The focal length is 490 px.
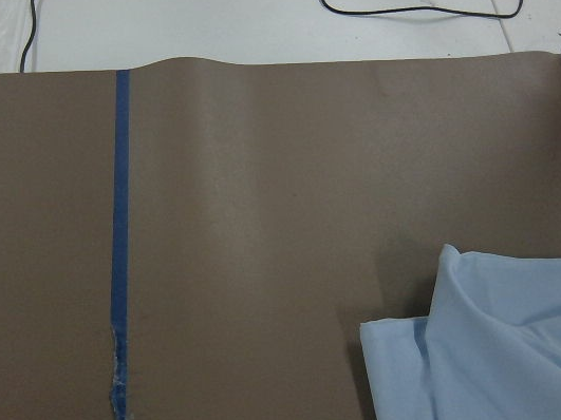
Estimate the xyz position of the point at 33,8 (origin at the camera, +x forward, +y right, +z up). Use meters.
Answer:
(0.527, -0.271, 0.221)

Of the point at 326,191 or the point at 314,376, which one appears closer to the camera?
the point at 314,376

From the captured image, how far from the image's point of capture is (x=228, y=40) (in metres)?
0.539

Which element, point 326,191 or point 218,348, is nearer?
point 218,348

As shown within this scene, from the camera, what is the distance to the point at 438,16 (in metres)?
0.582

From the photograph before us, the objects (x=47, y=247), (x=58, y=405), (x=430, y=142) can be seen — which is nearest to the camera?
(x=58, y=405)

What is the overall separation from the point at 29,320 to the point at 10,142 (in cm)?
13.2

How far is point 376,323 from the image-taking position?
300mm

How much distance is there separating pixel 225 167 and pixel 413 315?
16.4 centimetres

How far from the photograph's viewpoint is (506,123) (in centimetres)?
39.3

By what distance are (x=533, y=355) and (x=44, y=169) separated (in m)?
0.333

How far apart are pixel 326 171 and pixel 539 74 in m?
0.206

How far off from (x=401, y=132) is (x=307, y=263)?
13.1 cm

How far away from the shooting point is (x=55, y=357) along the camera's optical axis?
0.292m

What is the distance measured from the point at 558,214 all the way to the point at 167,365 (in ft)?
0.965

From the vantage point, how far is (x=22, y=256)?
0.315 meters

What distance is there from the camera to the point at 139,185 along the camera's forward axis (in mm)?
343

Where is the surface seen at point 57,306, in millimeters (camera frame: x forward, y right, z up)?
(305, -140, -61)

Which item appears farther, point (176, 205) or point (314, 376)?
point (176, 205)

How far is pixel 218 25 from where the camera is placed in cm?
54.7

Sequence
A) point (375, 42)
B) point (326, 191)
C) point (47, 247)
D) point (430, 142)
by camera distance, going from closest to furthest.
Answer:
point (47, 247) → point (326, 191) → point (430, 142) → point (375, 42)

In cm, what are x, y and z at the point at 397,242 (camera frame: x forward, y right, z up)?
(34.5, 8.1, -2.2)

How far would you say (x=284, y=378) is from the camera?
0.302 metres
